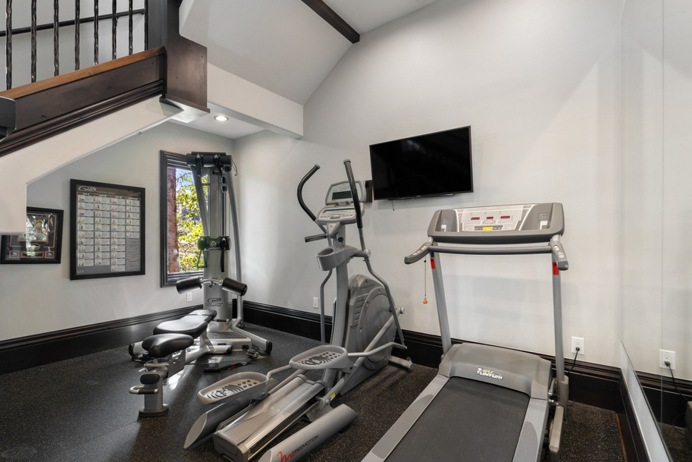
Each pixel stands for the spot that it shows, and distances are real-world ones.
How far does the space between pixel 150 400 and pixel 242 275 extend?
260 cm

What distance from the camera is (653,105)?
58.6 inches

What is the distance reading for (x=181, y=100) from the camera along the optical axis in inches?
104

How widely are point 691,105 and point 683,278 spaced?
51 cm

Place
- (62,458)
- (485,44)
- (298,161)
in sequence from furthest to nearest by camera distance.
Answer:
(298,161) → (485,44) → (62,458)

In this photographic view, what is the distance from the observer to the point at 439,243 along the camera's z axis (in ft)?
8.96

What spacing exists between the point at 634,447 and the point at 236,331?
321 cm

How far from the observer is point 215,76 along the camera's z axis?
3.10 m

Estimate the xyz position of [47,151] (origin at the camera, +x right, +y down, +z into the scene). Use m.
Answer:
(-1.78, -0.47, 1.94)

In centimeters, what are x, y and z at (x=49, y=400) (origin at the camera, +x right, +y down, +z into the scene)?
(-218, 125, 232)

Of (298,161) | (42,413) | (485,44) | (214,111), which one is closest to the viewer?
(42,413)

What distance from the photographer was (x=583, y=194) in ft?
8.18

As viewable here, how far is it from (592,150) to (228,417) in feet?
9.84

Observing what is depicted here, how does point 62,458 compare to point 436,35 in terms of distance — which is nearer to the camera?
point 62,458

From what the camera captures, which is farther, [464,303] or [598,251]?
[464,303]

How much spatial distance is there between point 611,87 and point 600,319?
1.59 meters

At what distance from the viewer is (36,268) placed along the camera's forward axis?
3.12 meters

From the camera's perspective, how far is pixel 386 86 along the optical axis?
135 inches

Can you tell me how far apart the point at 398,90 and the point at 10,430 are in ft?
12.8

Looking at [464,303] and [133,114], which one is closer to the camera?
[133,114]

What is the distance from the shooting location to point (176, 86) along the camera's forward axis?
2.62 m

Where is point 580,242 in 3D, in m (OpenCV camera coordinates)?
(1.67, 0.09, 2.51)

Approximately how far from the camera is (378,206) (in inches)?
135
